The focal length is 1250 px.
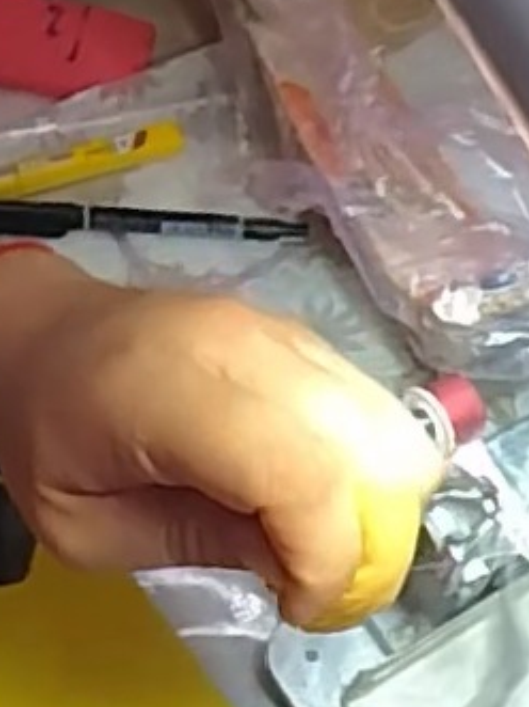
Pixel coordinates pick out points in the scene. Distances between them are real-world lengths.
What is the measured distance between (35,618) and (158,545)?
15.2 centimetres

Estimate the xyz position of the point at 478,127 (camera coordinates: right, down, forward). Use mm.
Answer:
(69, -73, 419)

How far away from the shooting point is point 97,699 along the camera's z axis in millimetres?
393

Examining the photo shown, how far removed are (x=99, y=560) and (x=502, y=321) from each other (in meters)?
0.182

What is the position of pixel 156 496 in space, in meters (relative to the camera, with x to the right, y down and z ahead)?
(-0.023, 0.030, 0.264)

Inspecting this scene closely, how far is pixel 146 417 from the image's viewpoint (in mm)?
244

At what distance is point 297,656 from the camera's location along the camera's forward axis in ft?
1.331

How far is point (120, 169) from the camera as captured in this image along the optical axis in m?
0.540

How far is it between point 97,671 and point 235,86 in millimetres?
270

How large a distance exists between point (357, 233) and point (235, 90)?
14.6cm

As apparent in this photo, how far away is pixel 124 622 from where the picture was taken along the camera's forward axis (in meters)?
0.399

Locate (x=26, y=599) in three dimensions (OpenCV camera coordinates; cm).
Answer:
(-7.9, 8.1, 40.4)

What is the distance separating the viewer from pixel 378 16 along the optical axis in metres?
0.493

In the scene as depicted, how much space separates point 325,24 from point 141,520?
0.866 feet

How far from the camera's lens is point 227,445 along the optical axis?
235mm

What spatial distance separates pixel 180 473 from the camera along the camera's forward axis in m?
0.243

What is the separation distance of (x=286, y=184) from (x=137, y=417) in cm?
22.3

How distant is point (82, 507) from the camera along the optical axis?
268 millimetres
